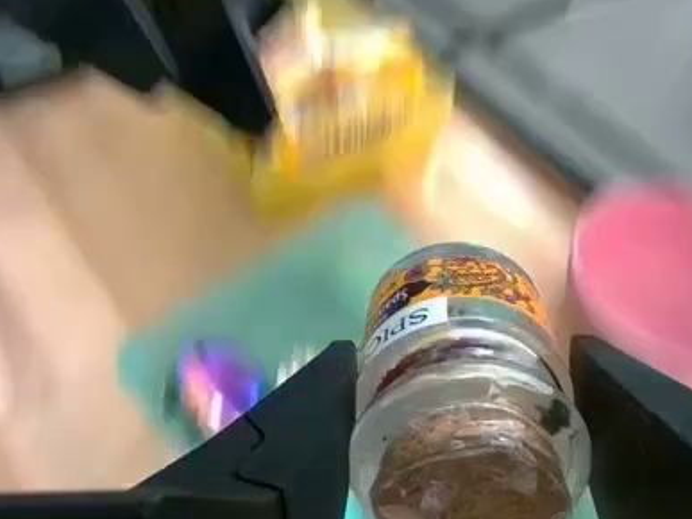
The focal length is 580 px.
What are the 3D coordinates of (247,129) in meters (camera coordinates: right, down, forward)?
(-0.034, -0.046, 0.216)

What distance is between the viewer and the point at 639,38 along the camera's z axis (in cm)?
226.2

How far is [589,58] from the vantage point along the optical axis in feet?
7.078

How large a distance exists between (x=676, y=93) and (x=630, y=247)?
2.027 m

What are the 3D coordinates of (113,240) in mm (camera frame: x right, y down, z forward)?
(-174, -14, 468)

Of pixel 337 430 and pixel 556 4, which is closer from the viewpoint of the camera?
pixel 337 430

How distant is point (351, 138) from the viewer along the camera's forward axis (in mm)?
414

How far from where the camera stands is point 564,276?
0.462 meters

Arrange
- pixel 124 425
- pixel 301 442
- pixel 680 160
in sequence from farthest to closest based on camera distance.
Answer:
pixel 680 160
pixel 124 425
pixel 301 442

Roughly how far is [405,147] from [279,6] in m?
0.225

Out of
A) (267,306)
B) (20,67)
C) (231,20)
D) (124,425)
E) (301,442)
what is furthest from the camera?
(20,67)

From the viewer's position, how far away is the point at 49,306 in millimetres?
432

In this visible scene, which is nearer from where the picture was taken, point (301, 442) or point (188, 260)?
point (301, 442)

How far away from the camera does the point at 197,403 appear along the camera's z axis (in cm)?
36.7

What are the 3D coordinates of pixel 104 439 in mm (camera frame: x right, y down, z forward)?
(-147, 111, 376)

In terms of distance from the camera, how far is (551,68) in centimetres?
210.2

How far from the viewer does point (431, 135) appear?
473 millimetres

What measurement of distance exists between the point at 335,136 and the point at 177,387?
194 millimetres

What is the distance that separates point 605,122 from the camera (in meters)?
1.939

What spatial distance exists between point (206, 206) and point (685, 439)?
0.459m

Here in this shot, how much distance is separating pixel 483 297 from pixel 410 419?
2.8cm

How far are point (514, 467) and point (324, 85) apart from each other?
369mm

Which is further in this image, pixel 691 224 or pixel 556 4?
pixel 556 4
